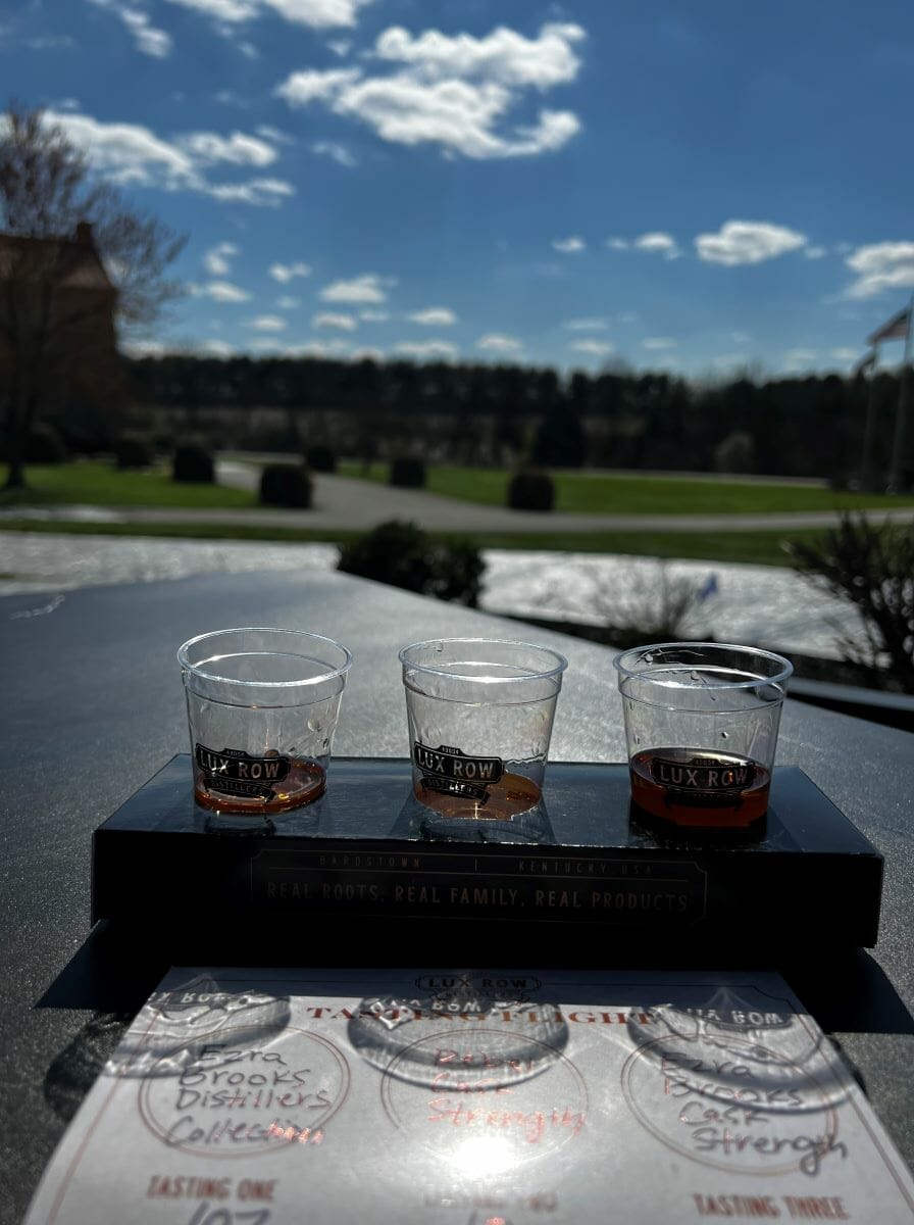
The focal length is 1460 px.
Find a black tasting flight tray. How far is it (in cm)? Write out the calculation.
Position in the image: (477, 871)
Edges: (92, 865), (881, 877)
Size in the image = √((881 - 92)² + (877 - 865)²) = 789 px
True size ≈ 21.7 cm
Distance from the camera = focal length · true size / size in the image = 1460 · 21.7 / 789 = 40.2 cm
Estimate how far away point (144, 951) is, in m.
0.40
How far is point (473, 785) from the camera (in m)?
0.42
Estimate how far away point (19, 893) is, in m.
0.43
